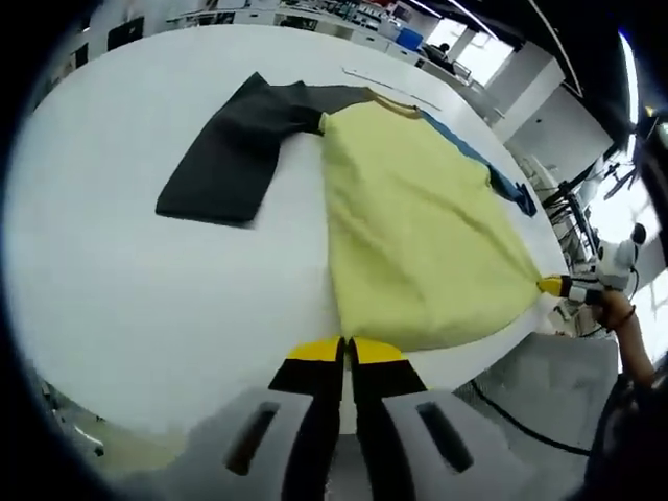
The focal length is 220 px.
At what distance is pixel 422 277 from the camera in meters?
0.17

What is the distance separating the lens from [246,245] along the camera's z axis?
0.15m

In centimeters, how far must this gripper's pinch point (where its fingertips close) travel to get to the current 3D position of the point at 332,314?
2.4

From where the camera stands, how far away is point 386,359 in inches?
3.47

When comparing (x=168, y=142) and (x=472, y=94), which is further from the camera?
(x=472, y=94)

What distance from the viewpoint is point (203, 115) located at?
0.19 m

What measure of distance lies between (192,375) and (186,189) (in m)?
0.14

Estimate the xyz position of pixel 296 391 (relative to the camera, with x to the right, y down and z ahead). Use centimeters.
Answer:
(-1.6, 5.1, 6.4)

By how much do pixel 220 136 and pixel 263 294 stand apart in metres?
0.16

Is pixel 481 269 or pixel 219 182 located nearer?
pixel 219 182

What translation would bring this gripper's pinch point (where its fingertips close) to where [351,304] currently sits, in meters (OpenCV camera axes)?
(0.008, -0.011, 0.020)

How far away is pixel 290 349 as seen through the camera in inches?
5.03

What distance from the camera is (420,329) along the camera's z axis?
150mm

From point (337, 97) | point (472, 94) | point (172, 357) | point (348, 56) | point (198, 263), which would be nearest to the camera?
point (172, 357)

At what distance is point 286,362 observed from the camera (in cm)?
8.4

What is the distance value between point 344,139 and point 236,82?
212 millimetres

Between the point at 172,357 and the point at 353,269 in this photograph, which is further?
the point at 353,269

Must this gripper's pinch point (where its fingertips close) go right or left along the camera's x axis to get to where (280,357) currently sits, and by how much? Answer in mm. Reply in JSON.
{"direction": "left", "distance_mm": 37}

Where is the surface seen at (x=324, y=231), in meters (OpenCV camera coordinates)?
(-0.015, -0.012, 0.175)

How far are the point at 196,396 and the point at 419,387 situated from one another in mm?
130

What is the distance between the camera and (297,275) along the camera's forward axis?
151 millimetres

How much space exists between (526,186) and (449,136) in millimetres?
441

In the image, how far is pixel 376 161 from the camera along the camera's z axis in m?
0.23

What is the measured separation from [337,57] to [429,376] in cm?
69.1

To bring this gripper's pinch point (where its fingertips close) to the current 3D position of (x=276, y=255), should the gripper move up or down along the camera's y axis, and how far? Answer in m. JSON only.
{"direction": "up", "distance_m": 0.044}

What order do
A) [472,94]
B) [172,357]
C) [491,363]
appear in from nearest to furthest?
[172,357] < [491,363] < [472,94]

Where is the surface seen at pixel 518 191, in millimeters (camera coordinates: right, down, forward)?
(423, -131, 397)
